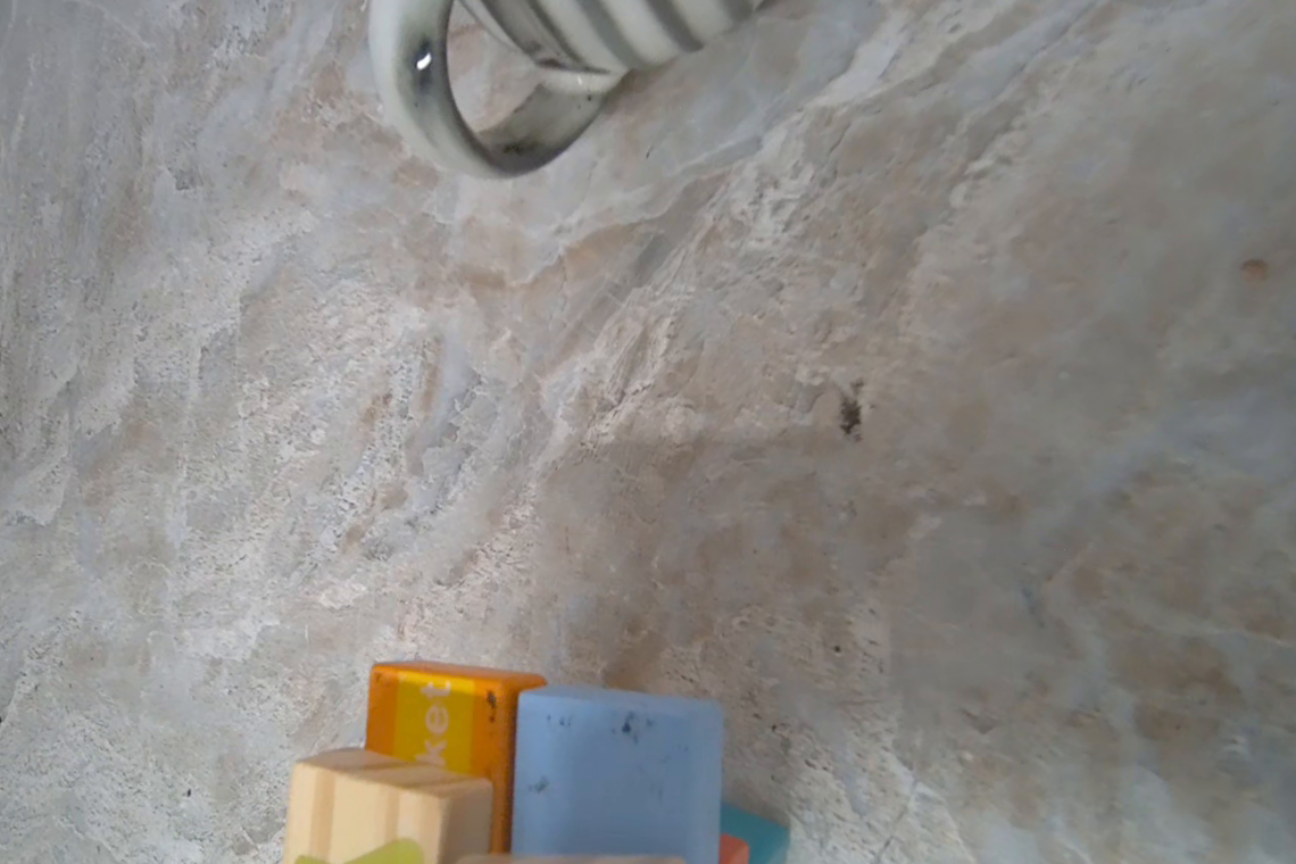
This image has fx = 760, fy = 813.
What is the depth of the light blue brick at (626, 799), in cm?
11.3
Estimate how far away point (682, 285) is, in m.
0.175
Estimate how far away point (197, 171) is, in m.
0.262
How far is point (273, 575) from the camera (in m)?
0.229
